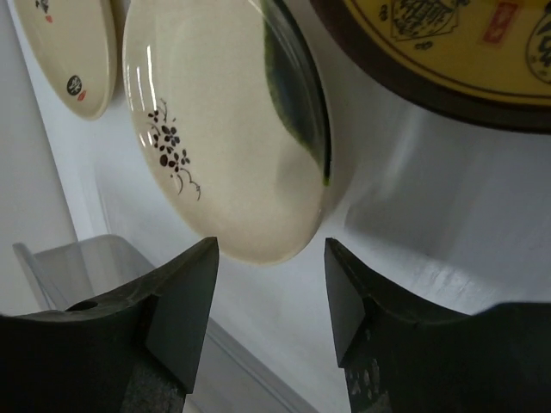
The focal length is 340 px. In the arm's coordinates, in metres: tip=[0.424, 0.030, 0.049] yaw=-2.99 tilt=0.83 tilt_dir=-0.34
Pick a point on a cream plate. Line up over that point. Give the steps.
Cream plate: at (225, 94)
Where the gripper would land: (298, 230)
Offset right in the image: about -0.059 m
Offset up in the image: about 0.053 m
Image right, in the arm's axes = (cos(yaw), sin(yaw)) = (cos(-2.99), sin(-2.99)) = (-0.989, -0.151)
Image up, in the arm's axes = (-sin(yaw), cos(yaw)) = (0.151, -0.989)
Move = offset right * image right + offset up * image up = -0.059 * (-0.989, -0.151) + 0.053 * (0.151, -0.989) = (0.066, -0.044) m
Target = tip + move = (0.424, 0.030) + (0.066, -0.044) = (0.490, -0.014) m
Distance to move = sqrt(0.066^2 + (-0.044)^2) = 0.079 m
Lined up before the move (within 0.02 m)? 0.079 >= 0.02, so no
